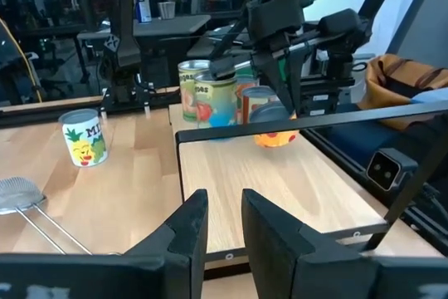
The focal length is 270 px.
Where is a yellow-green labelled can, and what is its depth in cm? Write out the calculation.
Position in the image: (215, 92)
Endpoints: (196, 100), (236, 98)
Size in the image = √((236 − 196)² + (100 − 98)²) = 40 px
Actual size ≈ 6.0 cm
Distance from the camera = focal length × actual size / size in the image = 270 × 6.0 / 40 = 40.5 cm
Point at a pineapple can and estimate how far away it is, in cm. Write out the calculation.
Position in the image: (80, 120)
Endpoints: (77, 111), (90, 165)
Size in the image = √((90 − 77)² + (165 − 111)²) = 56 px
Actual size ≈ 9.9 cm
Distance from the camera = focal length × actual size / size in the image = 270 × 9.9 / 56 = 47.7 cm
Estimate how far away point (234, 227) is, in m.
0.272
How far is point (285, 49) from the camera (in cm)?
33.5
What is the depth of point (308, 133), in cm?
52.7
